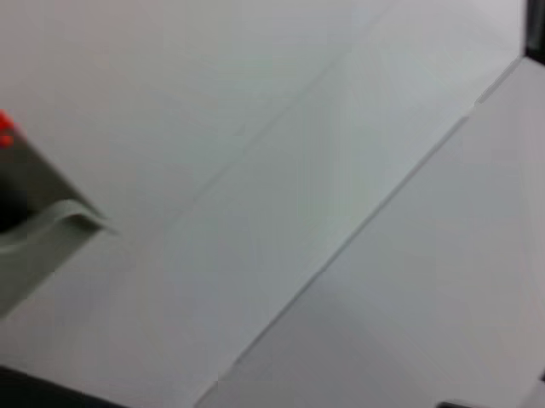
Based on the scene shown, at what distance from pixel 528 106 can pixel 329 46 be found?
0.57 meters

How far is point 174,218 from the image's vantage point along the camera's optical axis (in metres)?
0.66

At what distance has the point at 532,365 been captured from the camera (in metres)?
0.83

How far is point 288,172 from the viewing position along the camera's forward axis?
776 millimetres

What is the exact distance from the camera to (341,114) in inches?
31.38

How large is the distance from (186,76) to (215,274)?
31.9 centimetres

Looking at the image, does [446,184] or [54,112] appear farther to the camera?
[446,184]

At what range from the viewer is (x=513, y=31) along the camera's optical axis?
1.06 meters

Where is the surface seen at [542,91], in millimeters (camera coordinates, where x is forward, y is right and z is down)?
(1070, 561, -236)

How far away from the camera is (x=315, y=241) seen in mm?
915

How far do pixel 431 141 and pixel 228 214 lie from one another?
20.39 inches

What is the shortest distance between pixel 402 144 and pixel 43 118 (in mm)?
674

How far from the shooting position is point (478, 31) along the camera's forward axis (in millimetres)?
957

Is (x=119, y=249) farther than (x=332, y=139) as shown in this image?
No

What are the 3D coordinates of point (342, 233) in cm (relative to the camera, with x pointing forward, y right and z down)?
(96.3, 14.0, 5.0)

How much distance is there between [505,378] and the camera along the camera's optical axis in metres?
0.82

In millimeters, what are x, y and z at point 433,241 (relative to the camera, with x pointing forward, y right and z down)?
(945, 302, 64)

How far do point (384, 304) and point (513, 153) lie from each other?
398 mm

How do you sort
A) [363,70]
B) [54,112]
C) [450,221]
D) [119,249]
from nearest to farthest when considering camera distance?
[54,112] < [119,249] < [363,70] < [450,221]

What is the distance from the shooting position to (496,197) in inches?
38.09

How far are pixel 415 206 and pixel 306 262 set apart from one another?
0.24m

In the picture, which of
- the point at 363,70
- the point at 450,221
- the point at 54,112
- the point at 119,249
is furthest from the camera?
the point at 450,221

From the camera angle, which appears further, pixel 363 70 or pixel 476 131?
pixel 476 131
